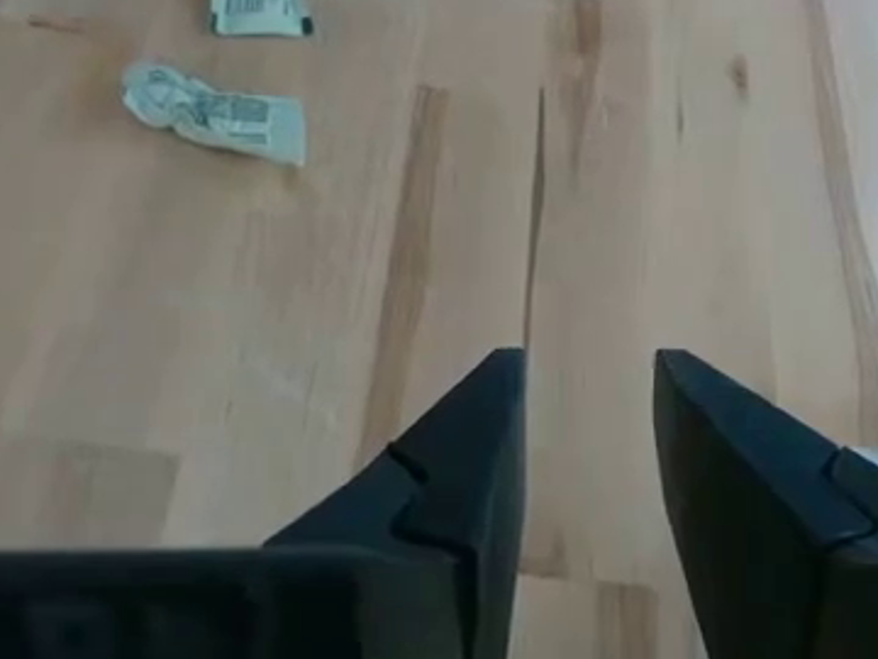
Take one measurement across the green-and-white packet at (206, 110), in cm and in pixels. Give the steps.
Real size ≈ 5.1 cm
Edges: (125, 90), (303, 135)
Size in the image = √((303 - 125)² + (135 - 90)²) = 184 px
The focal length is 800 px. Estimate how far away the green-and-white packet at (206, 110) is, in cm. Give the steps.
Distance = focal length · real size / size in the image = 800 · 5.1 / 184 = 22.2 cm
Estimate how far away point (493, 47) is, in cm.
29.2
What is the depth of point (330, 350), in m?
0.223
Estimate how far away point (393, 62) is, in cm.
27.5
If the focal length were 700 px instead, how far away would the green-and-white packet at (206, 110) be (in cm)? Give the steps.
Distance = focal length · real size / size in the image = 700 · 5.1 / 184 = 19.4 cm
